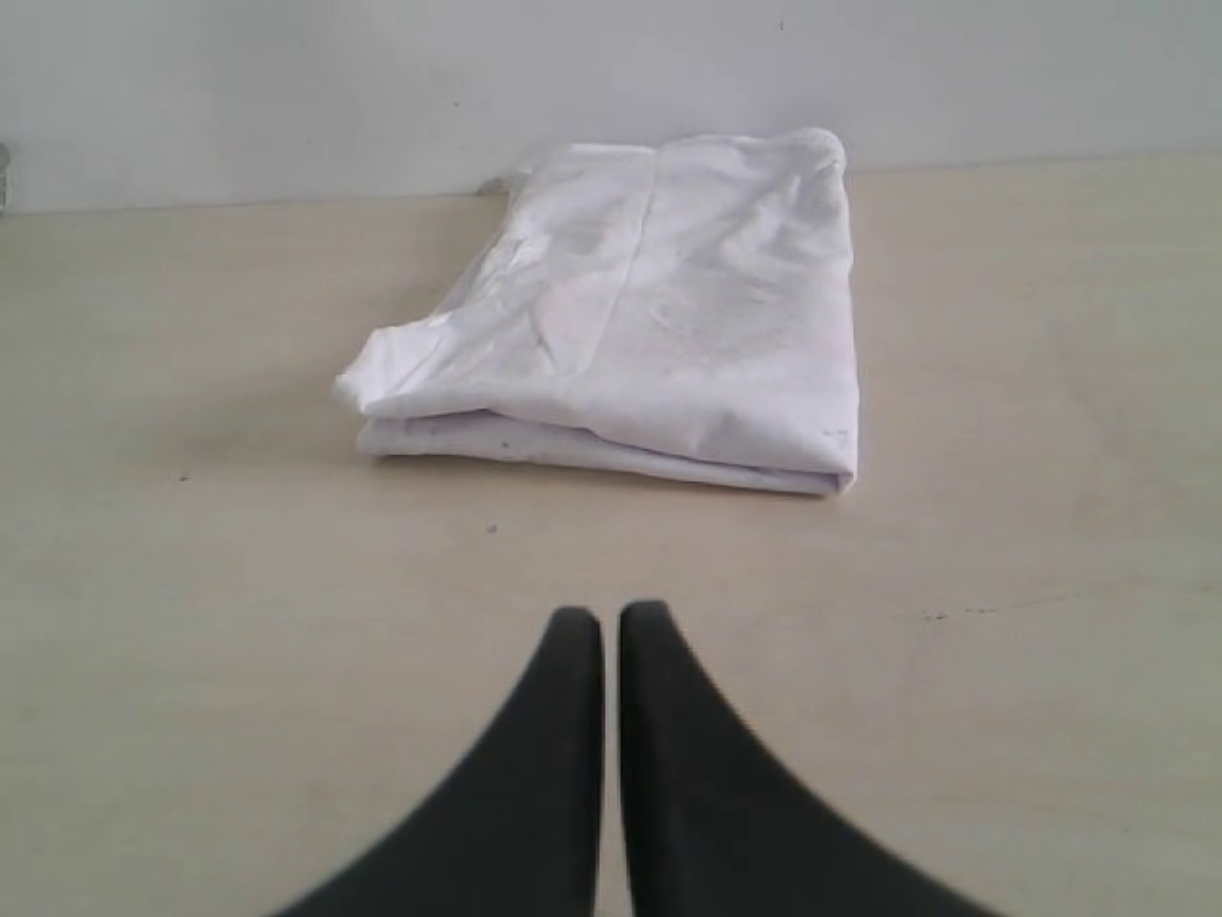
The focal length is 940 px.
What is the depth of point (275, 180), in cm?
71.0
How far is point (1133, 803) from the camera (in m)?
0.27
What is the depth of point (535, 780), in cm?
7.7
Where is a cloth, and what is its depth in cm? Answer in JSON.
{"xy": [652, 319], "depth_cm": 46.1}
